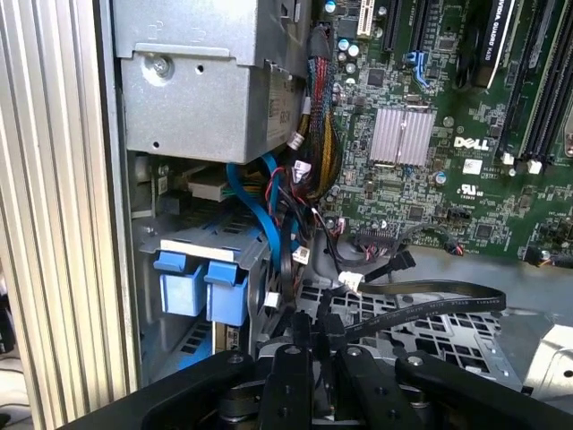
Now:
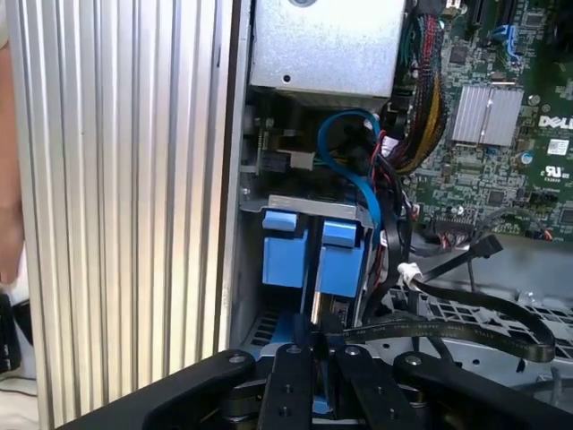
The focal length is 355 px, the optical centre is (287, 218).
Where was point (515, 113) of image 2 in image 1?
[428, 135]
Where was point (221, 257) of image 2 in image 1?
[120, 294]
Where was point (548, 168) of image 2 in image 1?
[464, 186]
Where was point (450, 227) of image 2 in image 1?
[373, 241]
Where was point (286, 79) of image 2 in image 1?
[156, 145]
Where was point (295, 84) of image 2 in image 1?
[163, 150]
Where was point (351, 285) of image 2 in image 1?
[236, 316]
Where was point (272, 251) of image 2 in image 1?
[168, 286]
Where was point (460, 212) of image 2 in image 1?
[383, 226]
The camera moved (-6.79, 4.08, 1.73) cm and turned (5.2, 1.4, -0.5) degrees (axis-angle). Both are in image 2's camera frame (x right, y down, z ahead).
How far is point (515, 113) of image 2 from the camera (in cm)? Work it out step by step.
Same point in image 1: (428, 135)
Lens distortion: small
Without the rotation = (428, 135) rotated by (-5.2, -1.4, 0.5) degrees = (416, 170)
Disparity in x = 416 − 515 = -99 px
Pixels from centre = 416 − 287 = 129 px
Depth = (focal length × move right − pixels from centre × move ahead) ÷ disparity = (355 × (-6.79) − 129 × 1.73) ÷ (-99) = (-2410.45 − 223.17) ÷ (-99) = -2633.62 ÷ (-99) = 26.6 cm
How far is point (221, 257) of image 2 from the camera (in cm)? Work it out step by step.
Same point in image 1: (120, 294)
Lens distortion: small
Without the rotation = (120, 294) rotated by (-5.2, -1.4, 0.5) degrees = (104, 328)
Disparity in x = 104 − 221 = -117 px
Pixels from centre = 104 − 287 = -183 px
Depth = (focal length × move right − pixels from centre × move ahead) ÷ disparity = (355 × (-6.79) − (-183) × 1.73) ÷ (-117) = (-2410.45 − (-316.59)) ÷ (-117) = -2093.86 ÷ (-117) = 17.9 cm
